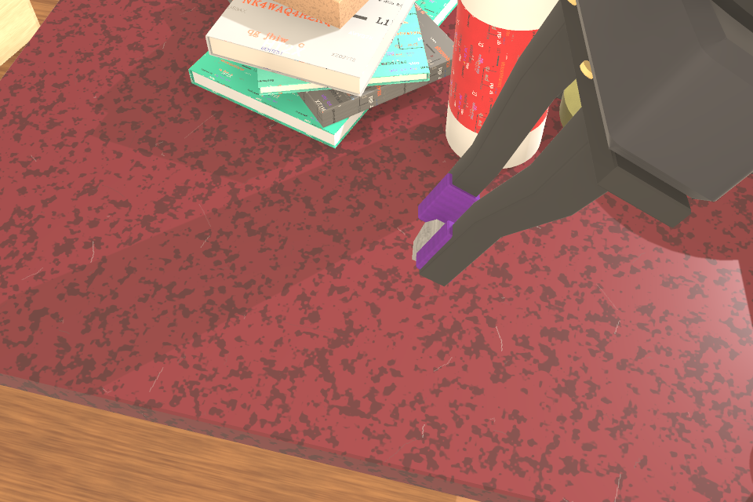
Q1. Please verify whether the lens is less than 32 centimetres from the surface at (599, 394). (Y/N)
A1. N

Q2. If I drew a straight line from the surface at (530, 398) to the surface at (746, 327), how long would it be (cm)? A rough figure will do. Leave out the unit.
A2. 18

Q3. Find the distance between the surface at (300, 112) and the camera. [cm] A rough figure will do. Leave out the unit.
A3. 75

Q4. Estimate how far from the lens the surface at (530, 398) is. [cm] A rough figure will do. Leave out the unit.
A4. 60

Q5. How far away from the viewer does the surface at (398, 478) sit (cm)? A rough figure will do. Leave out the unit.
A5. 59

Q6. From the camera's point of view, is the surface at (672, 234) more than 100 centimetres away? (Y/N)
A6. N

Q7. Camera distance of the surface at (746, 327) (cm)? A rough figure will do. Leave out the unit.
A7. 64

